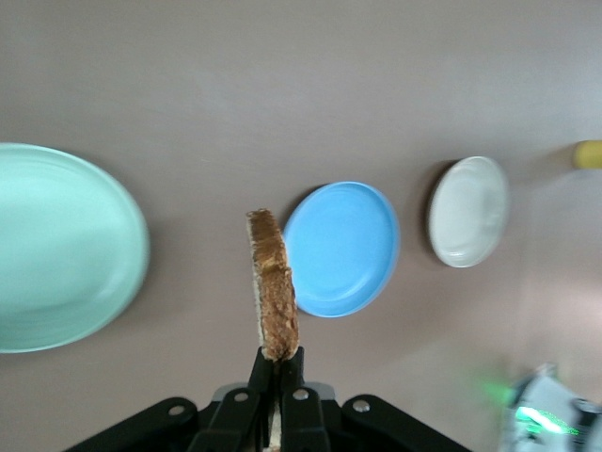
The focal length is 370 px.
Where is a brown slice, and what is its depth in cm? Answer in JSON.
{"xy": [275, 291], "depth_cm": 14.7}
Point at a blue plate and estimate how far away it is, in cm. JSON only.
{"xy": [341, 233], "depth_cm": 54.0}
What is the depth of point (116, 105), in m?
0.377
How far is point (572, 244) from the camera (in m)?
0.903
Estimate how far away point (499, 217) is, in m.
0.703
